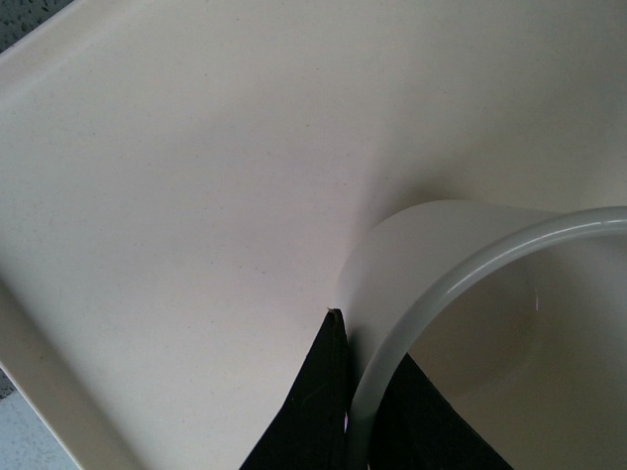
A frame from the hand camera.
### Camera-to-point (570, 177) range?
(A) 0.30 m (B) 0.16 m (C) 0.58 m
B

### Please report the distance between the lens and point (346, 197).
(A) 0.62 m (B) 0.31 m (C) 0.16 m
C

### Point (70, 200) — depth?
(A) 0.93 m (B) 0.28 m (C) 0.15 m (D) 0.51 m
C

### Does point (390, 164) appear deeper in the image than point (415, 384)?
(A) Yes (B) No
A

